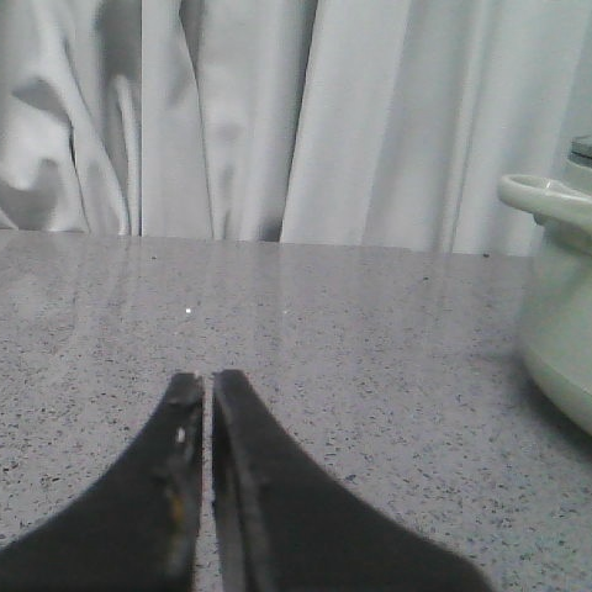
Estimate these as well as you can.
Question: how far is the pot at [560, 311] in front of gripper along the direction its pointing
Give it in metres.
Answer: 0.173 metres.

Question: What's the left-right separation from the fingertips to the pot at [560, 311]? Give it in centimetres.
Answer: 17.4 centimetres right.

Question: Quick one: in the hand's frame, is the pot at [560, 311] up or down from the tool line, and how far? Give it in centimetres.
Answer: 5.1 centimetres down.

